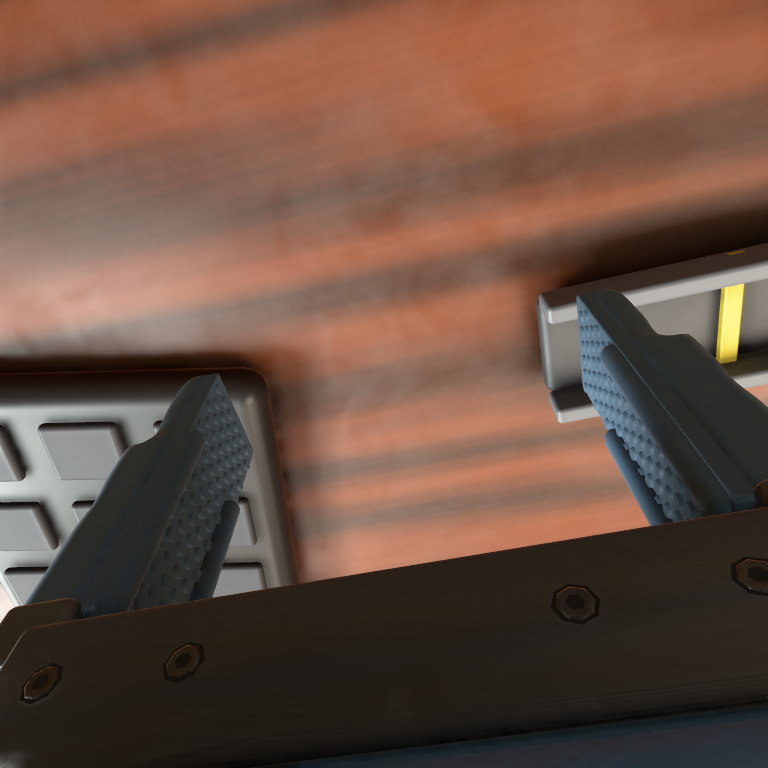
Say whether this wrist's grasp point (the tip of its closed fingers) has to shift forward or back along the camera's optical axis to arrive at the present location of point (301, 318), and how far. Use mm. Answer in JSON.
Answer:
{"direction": "forward", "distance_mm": 114}

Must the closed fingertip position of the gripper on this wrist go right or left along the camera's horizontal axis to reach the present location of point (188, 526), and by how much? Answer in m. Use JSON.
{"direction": "left", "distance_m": 0.047}

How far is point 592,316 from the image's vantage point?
0.424ft

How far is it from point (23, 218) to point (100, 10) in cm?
9.2

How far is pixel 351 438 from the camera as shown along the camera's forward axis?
1.002ft

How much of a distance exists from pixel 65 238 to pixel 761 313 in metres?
0.309

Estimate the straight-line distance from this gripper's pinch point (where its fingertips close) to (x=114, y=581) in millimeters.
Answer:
85

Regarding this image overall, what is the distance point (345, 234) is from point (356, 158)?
1.25 inches

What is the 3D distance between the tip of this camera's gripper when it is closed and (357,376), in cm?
13.2

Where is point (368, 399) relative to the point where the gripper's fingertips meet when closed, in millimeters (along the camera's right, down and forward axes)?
(-13, 9, 138)

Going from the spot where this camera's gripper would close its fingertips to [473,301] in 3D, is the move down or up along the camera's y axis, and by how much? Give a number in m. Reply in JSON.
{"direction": "up", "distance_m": 0.037}

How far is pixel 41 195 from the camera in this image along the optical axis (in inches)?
9.34

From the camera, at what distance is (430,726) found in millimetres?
51

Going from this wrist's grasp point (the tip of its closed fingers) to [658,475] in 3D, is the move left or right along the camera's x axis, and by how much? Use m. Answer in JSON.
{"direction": "right", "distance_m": 0.046}

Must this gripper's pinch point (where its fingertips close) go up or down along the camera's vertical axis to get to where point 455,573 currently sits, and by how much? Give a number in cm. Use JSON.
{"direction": "down", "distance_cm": 2.3}

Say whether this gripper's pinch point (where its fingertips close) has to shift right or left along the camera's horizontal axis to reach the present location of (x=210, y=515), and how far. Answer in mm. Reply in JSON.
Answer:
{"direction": "left", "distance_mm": 45}

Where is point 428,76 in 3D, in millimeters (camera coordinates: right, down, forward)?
(17, -117, 214)

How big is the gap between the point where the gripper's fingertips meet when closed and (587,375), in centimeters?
4.8

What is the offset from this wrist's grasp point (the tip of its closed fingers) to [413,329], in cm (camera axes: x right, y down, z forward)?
(0.9, -2.5, 11.7)

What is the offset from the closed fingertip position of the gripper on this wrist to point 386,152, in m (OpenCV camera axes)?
(-0.004, -0.093, 0.075)
